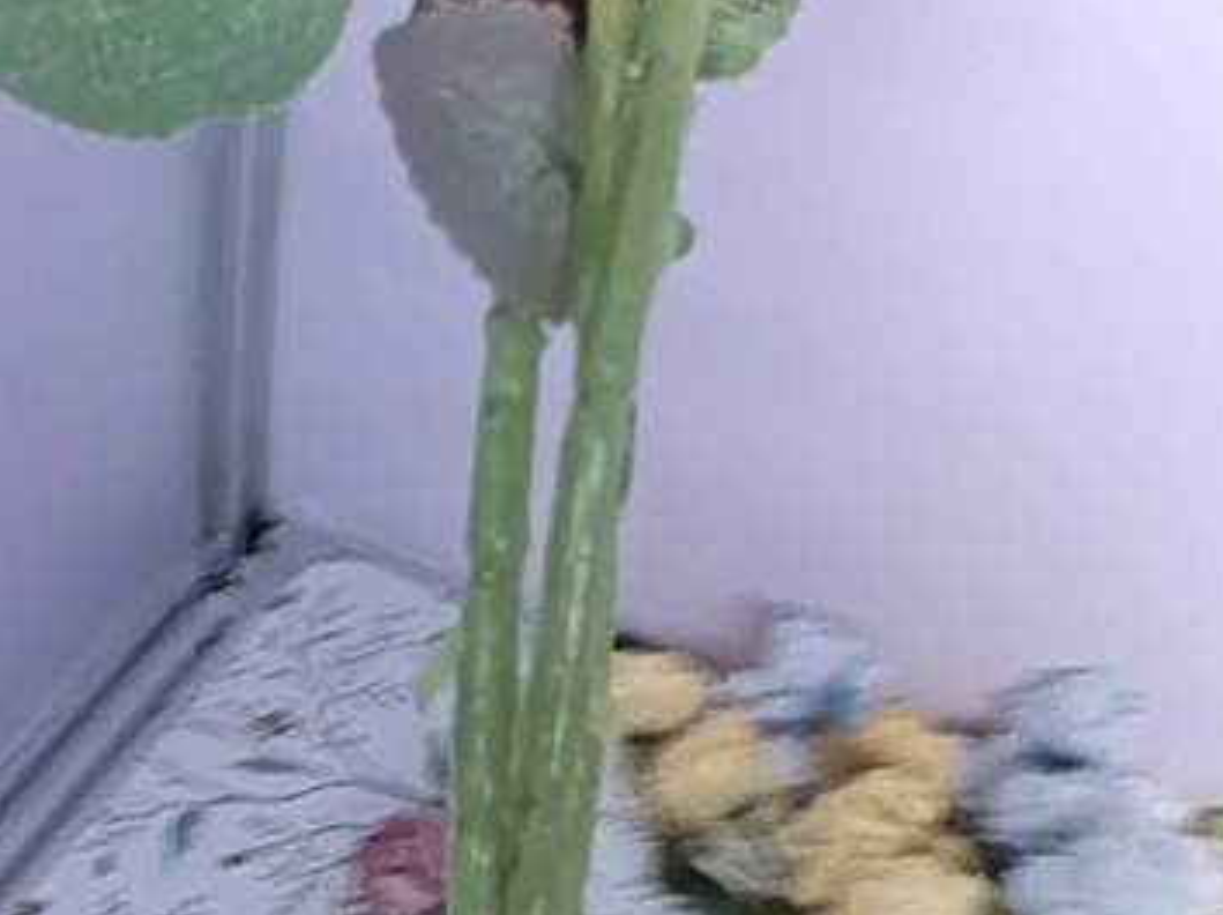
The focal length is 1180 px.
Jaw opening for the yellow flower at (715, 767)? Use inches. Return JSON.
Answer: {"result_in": 2.1}
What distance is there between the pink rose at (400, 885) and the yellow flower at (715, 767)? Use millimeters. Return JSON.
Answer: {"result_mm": 136}
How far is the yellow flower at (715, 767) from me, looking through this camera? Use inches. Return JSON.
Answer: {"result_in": 18.4}
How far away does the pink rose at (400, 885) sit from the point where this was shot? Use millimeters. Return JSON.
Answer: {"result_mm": 443}
